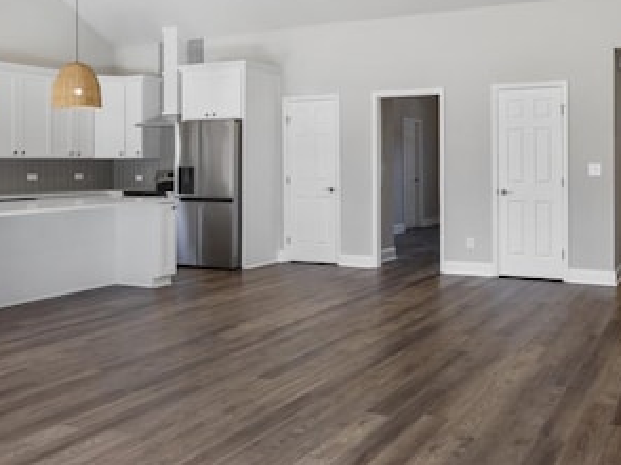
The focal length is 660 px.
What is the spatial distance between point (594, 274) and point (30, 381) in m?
4.89

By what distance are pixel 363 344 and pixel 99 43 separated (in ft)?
23.3

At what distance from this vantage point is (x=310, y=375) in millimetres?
3989

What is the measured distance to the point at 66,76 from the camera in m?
5.77

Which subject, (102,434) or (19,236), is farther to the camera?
(19,236)

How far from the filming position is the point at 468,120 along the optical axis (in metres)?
6.90

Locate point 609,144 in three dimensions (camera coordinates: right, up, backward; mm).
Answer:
(2960, 865, -6065)

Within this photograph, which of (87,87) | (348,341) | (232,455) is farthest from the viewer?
(87,87)

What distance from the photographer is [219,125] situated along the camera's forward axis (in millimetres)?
7837

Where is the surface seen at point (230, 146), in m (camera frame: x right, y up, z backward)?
(-0.89, 1.02, -7.79)

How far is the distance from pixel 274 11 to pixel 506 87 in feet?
9.83

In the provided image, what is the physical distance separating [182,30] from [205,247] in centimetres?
299

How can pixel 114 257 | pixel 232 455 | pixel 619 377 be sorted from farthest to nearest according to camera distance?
1. pixel 114 257
2. pixel 619 377
3. pixel 232 455

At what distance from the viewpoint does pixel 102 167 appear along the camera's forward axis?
10.1 metres

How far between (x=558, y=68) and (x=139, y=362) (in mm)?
4713

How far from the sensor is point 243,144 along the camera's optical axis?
307 inches

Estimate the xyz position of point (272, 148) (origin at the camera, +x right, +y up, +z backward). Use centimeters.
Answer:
(-43, 106, -823)

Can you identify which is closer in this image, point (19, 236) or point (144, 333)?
point (144, 333)

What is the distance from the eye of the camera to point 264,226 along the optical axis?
816 centimetres

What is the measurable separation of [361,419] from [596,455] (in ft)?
3.64

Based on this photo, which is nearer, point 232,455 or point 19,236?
point 232,455

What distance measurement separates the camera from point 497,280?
6649 millimetres

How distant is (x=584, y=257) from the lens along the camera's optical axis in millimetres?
6323
